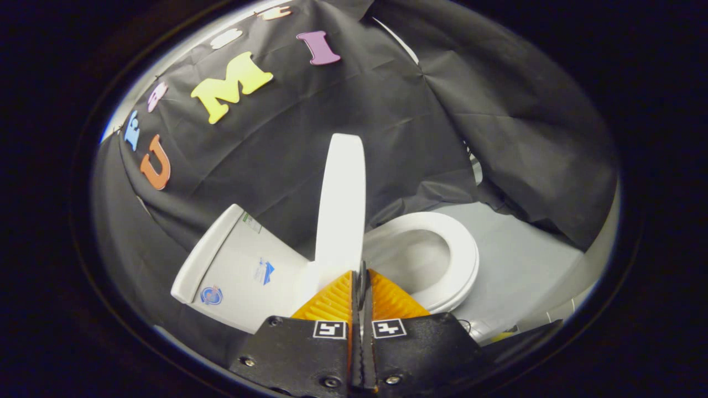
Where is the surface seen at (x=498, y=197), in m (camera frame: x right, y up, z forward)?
(0.873, 0.031, 0.857)

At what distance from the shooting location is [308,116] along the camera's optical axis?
76.2cm

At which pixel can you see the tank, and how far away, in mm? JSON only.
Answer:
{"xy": [238, 271], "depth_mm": 293}

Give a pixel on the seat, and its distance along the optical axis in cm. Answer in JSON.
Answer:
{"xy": [449, 256], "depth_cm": 36.3}

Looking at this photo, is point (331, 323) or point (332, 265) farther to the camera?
point (332, 265)

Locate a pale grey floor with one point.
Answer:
(520, 260)

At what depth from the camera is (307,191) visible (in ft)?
3.217

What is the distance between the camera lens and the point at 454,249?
35.0cm

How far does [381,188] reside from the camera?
1.076 metres

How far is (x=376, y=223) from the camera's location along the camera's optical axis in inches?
46.53

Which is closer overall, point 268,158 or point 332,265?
point 332,265

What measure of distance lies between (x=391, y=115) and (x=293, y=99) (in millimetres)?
525

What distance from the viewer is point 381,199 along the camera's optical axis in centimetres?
111.7

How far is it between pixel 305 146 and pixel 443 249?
80.5 centimetres

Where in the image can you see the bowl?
(412, 262)

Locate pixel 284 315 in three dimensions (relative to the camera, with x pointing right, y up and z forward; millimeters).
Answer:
(-177, -311, 308)

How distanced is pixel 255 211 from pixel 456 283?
104.3cm

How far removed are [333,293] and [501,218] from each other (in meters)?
1.017

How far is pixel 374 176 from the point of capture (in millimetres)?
1029

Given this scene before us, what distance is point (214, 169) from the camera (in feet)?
2.291

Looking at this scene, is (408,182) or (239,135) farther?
(408,182)

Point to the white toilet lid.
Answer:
(341, 205)
